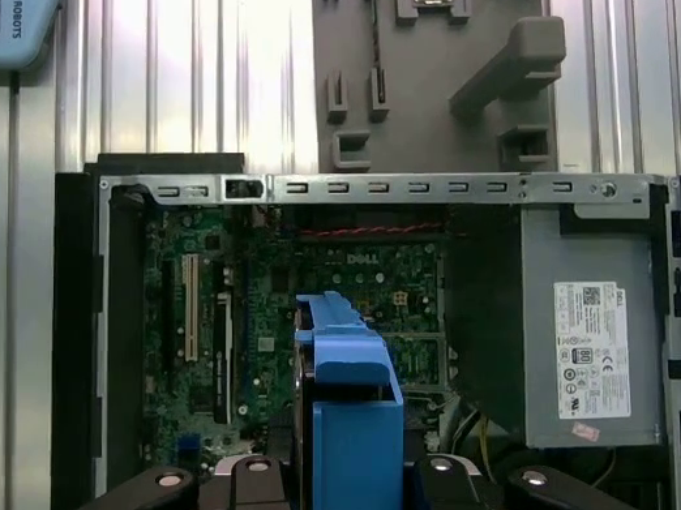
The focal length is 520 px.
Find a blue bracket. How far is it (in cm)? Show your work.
Pixel: (356, 435)
Edge pixels: (314, 410), (402, 401)
Size in the image = √((402 − 314)² + (410 − 401)²) = 88 px
Actual size ≈ 2.1 cm
Depth = focal length × actual size / size in the image = 520 × 2.1 / 88 = 12.4 cm
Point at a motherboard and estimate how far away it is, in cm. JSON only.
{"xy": [226, 376], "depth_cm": 35.5}
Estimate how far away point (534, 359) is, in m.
0.295
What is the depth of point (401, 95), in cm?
45.5
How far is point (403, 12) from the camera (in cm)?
44.9
